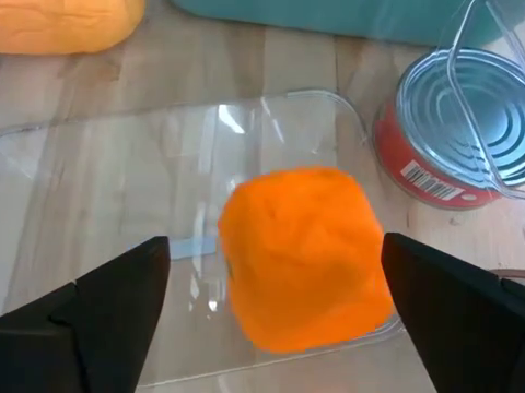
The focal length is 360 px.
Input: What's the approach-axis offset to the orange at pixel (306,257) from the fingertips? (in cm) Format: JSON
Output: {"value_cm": 1.7}
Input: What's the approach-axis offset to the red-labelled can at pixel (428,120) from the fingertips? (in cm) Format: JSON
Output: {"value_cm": 9.7}
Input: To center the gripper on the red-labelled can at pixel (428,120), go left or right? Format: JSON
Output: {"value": "right"}
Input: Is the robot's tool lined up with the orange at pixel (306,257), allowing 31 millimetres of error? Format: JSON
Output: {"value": true}
